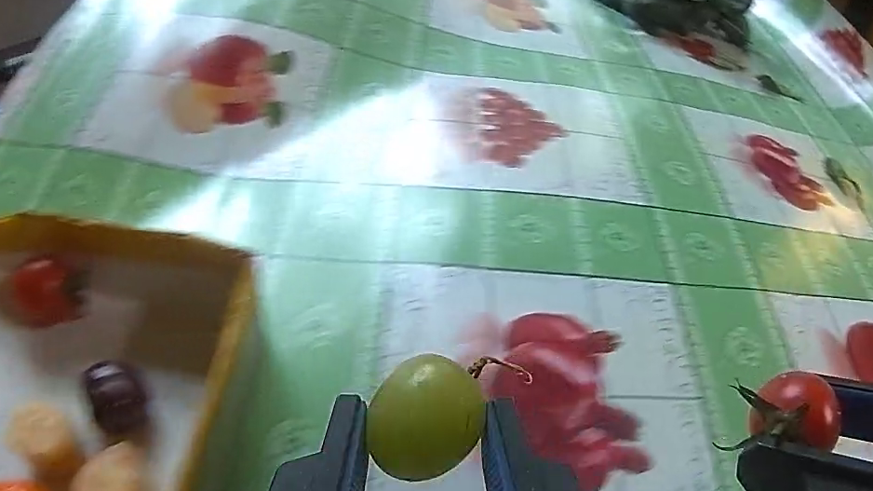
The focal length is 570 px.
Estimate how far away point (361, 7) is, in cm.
41.4
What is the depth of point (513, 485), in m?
0.091
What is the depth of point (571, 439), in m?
0.214
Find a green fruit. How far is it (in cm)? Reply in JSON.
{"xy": [426, 413], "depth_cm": 11.1}
